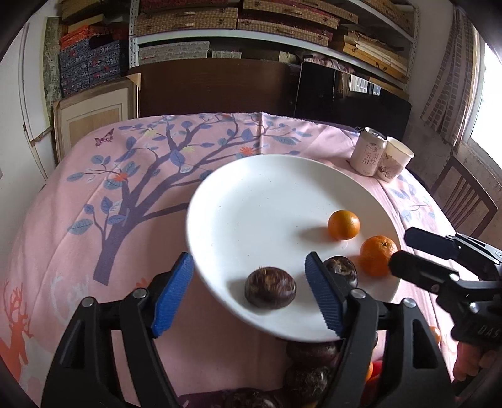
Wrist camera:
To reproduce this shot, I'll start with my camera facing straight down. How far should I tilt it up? 45 degrees
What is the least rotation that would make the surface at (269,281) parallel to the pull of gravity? 78 degrees
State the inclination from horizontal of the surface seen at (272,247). 2 degrees
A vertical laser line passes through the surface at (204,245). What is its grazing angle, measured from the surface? 38 degrees
